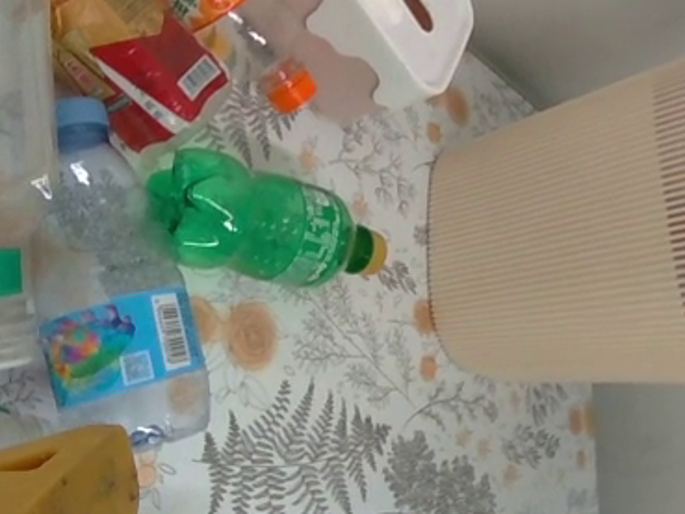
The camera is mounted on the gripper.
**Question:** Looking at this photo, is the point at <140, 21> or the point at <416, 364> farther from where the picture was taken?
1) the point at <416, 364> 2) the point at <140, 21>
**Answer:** 1)

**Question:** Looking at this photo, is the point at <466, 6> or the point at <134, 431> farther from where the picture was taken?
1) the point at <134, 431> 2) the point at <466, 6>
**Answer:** 2)

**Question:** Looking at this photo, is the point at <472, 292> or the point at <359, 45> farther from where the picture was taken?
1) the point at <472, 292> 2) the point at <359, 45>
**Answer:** 1)

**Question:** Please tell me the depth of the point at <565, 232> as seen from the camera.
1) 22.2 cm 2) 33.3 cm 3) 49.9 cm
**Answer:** 3)

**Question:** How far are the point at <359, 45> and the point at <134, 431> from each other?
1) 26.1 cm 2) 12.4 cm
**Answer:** 1)

